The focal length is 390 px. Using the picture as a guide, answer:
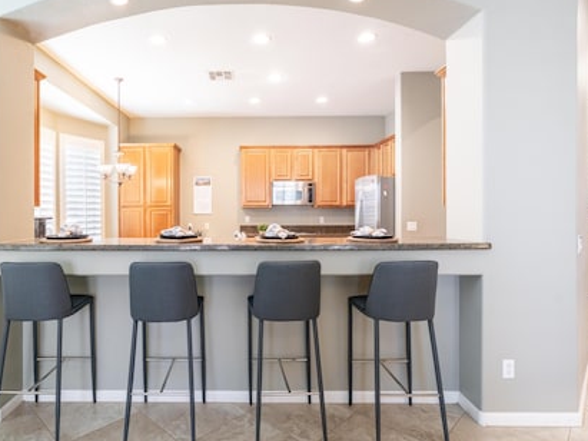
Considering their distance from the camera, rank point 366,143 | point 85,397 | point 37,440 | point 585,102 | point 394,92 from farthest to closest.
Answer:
point 366,143
point 394,92
point 585,102
point 85,397
point 37,440

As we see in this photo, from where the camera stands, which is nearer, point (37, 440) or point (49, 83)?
point (37, 440)

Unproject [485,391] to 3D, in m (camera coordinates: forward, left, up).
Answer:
(2.52, -1.11, -1.02)

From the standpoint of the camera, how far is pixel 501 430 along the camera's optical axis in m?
2.48

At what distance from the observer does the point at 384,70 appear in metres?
4.72

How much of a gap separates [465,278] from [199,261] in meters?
1.68

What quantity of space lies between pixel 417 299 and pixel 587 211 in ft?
5.72

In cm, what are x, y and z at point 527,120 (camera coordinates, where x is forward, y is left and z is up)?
(254, -136, 59)

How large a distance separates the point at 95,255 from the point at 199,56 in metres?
2.65

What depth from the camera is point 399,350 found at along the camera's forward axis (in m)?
2.74

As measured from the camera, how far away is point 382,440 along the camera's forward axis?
228 centimetres

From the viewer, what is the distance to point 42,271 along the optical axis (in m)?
1.96

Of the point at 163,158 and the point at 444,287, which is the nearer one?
the point at 444,287

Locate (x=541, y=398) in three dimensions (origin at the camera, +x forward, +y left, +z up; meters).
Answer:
(2.56, -1.44, -1.06)

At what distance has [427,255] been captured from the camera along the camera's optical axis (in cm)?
244

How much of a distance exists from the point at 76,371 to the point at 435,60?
453 cm

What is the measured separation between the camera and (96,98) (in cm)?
505

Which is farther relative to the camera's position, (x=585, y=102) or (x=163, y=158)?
(x=163, y=158)

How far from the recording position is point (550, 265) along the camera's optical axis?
256cm

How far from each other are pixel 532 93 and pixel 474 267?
42.8 inches

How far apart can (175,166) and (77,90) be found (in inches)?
76.4

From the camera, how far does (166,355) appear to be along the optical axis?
8.31ft

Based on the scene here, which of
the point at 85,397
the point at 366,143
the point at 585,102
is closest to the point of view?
the point at 85,397
